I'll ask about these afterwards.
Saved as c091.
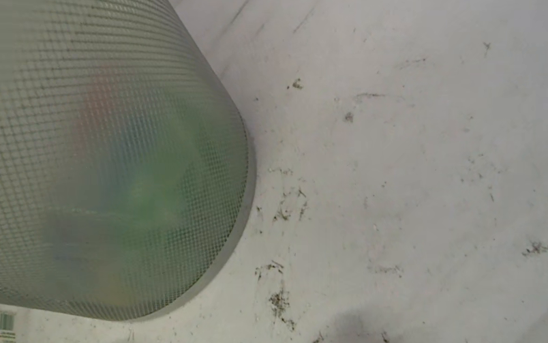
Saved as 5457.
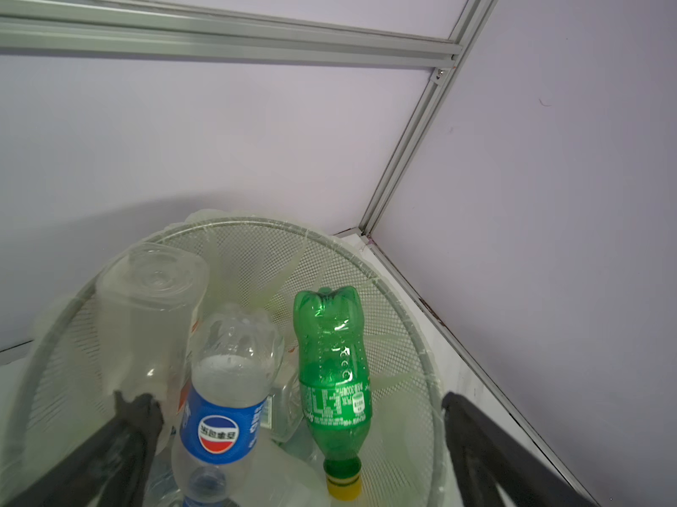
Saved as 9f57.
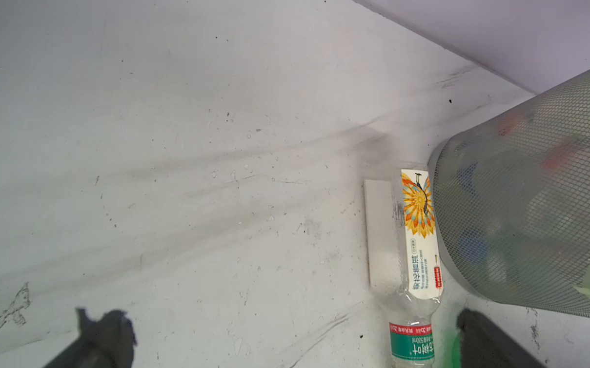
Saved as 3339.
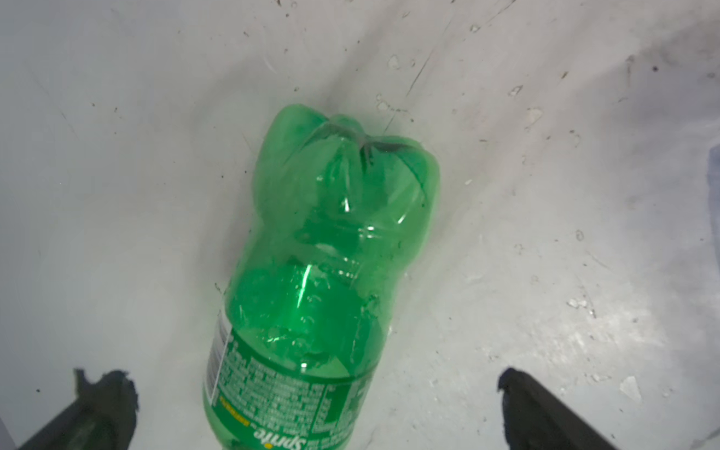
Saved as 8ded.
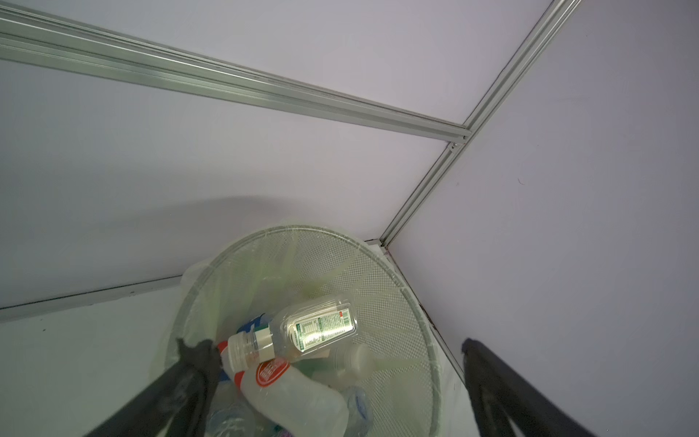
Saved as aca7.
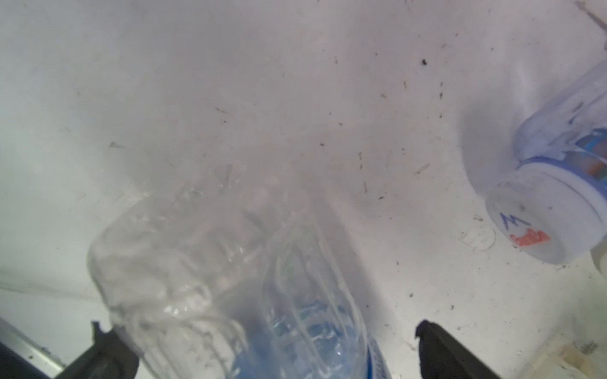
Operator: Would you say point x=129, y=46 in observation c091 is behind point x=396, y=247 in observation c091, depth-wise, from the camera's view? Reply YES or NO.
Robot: NO
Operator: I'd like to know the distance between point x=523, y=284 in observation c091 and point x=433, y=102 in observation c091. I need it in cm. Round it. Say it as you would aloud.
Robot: Thirteen centimetres
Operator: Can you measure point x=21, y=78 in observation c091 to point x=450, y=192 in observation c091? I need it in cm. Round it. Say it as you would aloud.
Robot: Twenty-six centimetres
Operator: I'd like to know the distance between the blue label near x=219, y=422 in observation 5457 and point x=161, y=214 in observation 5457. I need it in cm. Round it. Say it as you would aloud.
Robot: Thirty-two centimetres
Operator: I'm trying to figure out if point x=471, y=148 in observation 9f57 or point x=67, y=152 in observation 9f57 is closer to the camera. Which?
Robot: Point x=67, y=152 in observation 9f57
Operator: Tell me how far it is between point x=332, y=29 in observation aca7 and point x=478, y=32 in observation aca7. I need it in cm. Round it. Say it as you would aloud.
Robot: Six centimetres
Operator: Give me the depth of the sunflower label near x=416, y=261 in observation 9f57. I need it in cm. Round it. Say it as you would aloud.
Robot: Thirty-two centimetres
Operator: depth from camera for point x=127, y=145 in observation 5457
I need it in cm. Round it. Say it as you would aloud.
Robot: Twenty-nine centimetres
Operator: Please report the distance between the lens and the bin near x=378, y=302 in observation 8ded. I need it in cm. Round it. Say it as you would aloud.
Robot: Thirty-four centimetres
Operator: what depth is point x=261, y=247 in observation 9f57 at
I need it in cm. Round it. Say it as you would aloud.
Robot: Thirty-three centimetres
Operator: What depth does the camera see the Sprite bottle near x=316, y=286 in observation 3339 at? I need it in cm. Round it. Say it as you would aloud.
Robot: Twelve centimetres
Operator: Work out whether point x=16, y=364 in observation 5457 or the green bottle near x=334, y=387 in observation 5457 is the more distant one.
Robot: Point x=16, y=364 in observation 5457
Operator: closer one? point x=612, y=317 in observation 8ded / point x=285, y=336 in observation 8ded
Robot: Point x=285, y=336 in observation 8ded
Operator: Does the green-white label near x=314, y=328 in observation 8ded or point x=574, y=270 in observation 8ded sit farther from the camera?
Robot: Point x=574, y=270 in observation 8ded
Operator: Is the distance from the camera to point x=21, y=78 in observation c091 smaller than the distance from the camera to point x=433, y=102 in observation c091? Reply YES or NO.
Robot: YES
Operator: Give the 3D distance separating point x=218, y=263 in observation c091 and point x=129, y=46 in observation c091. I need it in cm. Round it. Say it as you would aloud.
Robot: Eighteen centimetres
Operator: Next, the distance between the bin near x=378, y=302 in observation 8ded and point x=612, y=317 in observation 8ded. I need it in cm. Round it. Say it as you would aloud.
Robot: Forty-five centimetres
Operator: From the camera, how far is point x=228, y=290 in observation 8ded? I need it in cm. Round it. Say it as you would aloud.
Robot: Twenty-eight centimetres
